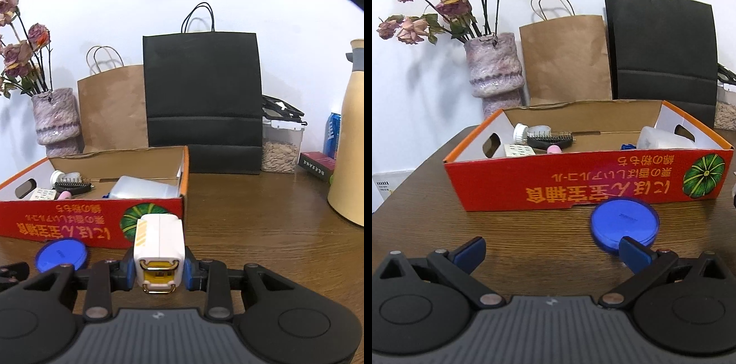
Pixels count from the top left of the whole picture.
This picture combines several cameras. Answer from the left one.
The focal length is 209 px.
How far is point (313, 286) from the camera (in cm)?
15.9
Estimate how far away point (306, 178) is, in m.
0.39
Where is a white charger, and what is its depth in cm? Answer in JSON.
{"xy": [158, 246], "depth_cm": 12.1}
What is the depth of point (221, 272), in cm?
8.4
